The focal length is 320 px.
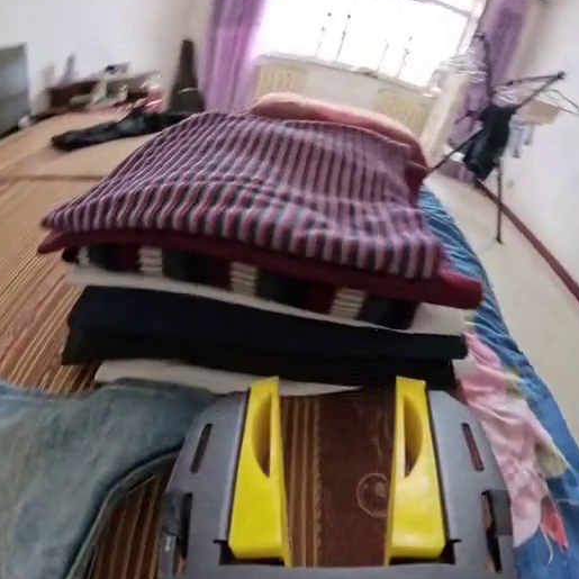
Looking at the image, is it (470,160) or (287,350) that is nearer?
(287,350)

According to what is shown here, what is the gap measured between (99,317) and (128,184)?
0.576 feet

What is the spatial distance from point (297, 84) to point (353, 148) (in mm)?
5040

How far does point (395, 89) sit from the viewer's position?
427.0 cm

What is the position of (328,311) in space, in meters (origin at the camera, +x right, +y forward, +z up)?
(0.048, 0.391, -0.027)

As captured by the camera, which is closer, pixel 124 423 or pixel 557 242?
pixel 124 423

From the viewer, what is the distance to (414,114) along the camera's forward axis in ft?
14.311

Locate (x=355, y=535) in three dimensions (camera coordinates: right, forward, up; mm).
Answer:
(70, 297, -290)

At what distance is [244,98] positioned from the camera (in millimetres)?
4689

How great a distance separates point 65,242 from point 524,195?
493.3 cm

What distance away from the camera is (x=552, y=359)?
192.3 cm

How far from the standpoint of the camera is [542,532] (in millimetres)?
251

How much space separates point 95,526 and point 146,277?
0.293m

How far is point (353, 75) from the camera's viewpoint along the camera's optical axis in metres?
4.308

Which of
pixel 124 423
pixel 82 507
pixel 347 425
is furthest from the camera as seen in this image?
pixel 347 425

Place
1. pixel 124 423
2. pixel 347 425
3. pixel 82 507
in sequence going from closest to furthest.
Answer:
1. pixel 82 507
2. pixel 124 423
3. pixel 347 425

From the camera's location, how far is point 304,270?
12.76 inches

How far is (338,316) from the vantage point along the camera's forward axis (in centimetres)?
39.5

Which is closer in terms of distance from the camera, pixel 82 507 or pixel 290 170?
pixel 82 507

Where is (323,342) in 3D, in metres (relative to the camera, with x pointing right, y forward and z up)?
(0.043, 0.403, -0.067)

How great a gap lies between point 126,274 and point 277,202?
0.223 metres

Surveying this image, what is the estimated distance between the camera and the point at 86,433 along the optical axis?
283mm

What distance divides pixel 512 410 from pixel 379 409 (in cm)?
23.9
